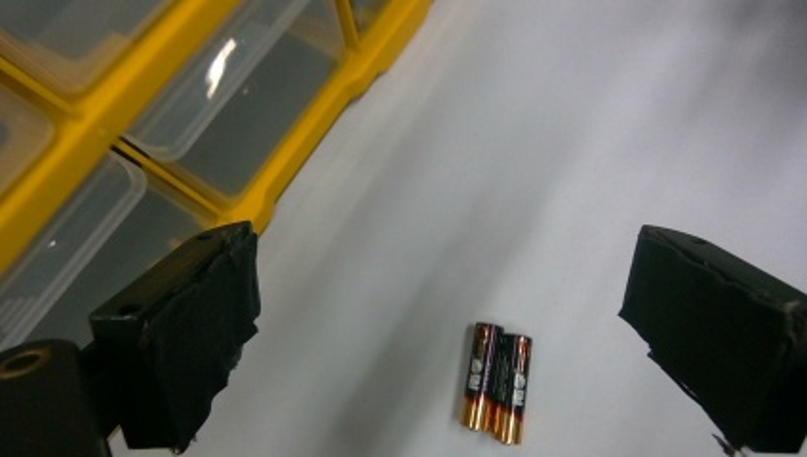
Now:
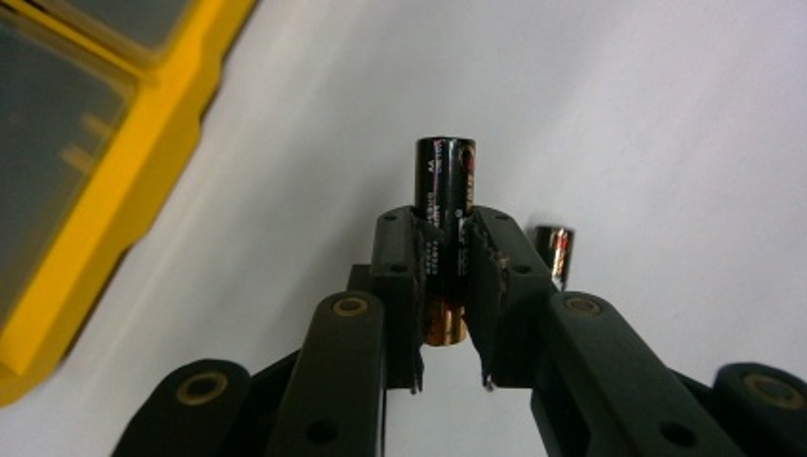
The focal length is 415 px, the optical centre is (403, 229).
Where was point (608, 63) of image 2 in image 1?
[551, 217]
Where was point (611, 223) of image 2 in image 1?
[559, 334]
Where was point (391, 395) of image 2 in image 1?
out of view
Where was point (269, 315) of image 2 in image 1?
[291, 400]
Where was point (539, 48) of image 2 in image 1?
[503, 205]
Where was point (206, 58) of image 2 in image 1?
[267, 202]
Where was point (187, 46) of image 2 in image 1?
[255, 194]
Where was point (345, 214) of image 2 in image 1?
[358, 319]
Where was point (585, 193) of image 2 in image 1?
[539, 310]
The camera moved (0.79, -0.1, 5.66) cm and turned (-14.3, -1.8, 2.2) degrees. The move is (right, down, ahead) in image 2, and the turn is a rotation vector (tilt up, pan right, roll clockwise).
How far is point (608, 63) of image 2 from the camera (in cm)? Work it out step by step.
Same point in image 1: (551, 217)
Lens distortion: small
Without the rotation = (551, 217) rotated by (14.3, 1.8, -2.2) degrees = (570, 103)
Disparity in y = 103 - 63 = 40 px
Pixels from centre = 103 - 229 = -126 px
Depth = (focal length × move down - pixels from centre × move ahead) / disparity = (415 × (-0.1) - (-126) × 5.66) / 40 = (-41.5 - (-713.16)) / 40 = 671.66 / 40 = 16.8 cm
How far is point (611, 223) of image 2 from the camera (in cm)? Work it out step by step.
Same point in image 1: (559, 334)
Lens distortion: small
Without the rotation = (559, 334) rotated by (14.3, 1.8, -2.2) degrees = (571, 223)
Disparity in x = 571 - 611 = -40 px
Pixels from centre = 571 - 403 = 168 px
Depth = (focal length × move right - pixels from centre × move ahead) / disparity = (415 × 0.79 - 168 × 5.66) / (-40) = (327.85 - 950.88) / (-40) = -623.03 / (-40) = 15.6 cm
